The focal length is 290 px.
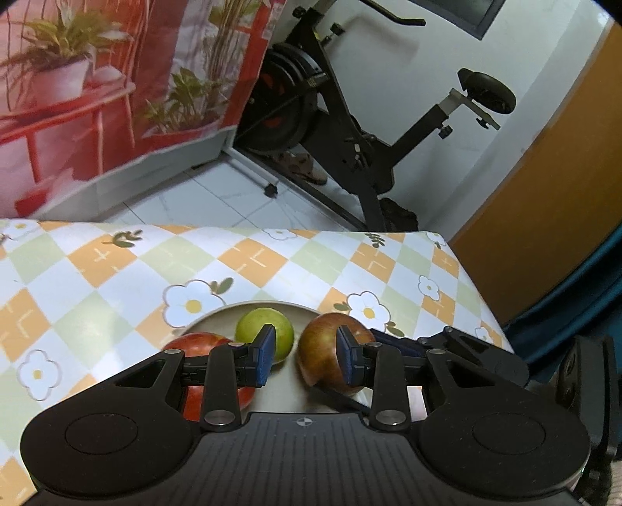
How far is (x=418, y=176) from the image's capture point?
47.31 inches

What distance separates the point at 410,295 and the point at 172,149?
2.790 feet

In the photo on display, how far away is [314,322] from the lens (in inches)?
8.38

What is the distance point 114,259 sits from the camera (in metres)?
0.23

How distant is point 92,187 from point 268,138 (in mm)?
733

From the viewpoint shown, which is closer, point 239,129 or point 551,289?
point 551,289

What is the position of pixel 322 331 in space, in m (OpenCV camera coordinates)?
(0.012, 0.048, 0.203)

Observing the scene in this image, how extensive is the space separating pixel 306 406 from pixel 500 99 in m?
0.91

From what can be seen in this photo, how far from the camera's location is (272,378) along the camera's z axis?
220mm

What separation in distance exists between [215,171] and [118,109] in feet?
1.96

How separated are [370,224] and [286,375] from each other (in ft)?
3.32

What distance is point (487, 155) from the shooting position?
984mm

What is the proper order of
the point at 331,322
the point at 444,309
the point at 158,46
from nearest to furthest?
the point at 331,322
the point at 444,309
the point at 158,46

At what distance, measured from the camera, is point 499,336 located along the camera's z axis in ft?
1.21

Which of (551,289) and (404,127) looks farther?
(404,127)

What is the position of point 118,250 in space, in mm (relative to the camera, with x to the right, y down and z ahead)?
(-181, -12, 242)

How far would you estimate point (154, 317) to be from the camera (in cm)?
21.9

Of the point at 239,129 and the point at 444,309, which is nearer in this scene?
the point at 444,309

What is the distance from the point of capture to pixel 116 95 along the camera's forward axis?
1.669 feet

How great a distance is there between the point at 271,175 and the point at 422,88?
2.416 ft

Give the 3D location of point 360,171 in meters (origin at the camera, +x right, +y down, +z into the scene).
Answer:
(0.210, -0.346, 1.045)

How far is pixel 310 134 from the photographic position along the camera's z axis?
42.28 inches

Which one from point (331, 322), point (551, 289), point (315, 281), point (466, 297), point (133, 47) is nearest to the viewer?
point (331, 322)
